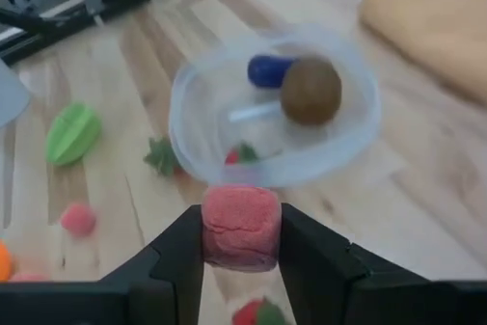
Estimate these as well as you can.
line length the orange cloth at (446, 24) to the brown fruit at (311, 81)	16 cm
breadth of the brown fruit at (311, 81)	5 cm
sensor-to-orange cloth at (446, 24) distance	29 cm
